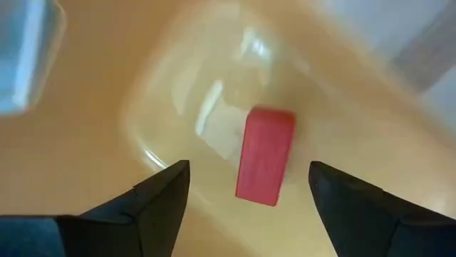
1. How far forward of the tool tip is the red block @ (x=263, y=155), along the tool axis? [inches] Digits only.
1.5
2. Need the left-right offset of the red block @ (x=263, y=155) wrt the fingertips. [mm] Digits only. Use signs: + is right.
12
